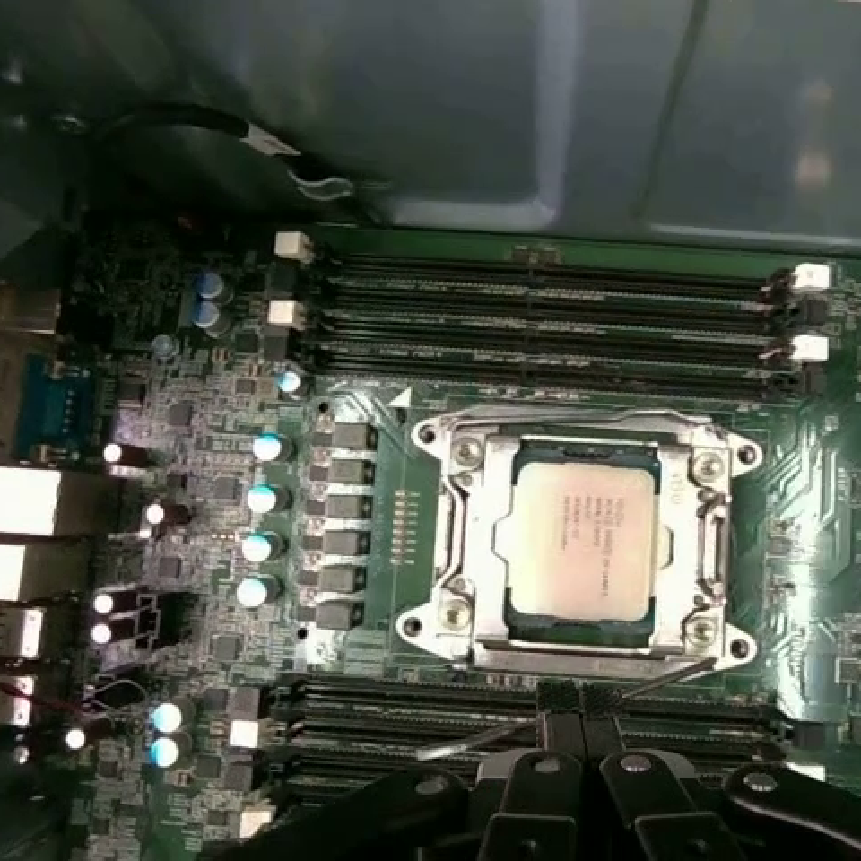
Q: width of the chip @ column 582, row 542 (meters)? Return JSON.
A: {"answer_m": 0.041}
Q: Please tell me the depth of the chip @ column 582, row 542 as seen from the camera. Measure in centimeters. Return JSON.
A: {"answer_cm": 19.9}
